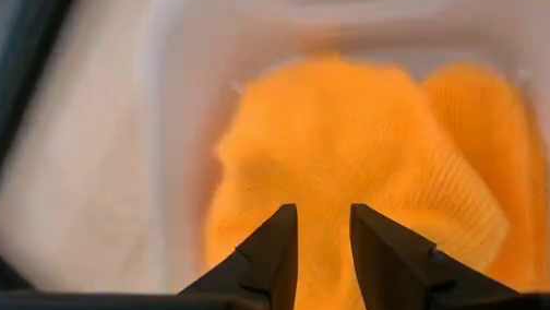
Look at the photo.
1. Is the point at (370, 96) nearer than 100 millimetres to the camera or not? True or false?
False
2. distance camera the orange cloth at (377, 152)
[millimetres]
153 millimetres
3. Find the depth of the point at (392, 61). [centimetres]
17.5 centimetres
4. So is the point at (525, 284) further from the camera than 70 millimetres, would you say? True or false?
True
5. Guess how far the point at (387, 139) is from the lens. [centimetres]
15.2 centimetres
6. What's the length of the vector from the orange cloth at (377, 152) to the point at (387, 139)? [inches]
0.3 inches
